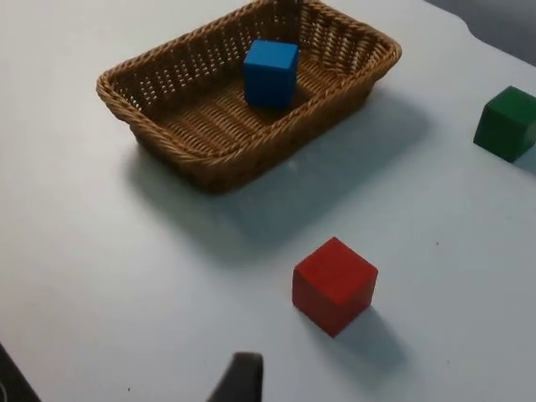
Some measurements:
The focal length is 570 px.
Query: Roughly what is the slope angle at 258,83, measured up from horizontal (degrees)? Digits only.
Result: 89
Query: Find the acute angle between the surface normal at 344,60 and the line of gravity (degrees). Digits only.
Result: 74
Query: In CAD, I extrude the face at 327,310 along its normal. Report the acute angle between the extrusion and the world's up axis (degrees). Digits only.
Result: 89
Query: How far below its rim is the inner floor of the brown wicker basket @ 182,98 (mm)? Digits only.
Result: 61
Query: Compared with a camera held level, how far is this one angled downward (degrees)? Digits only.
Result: 46
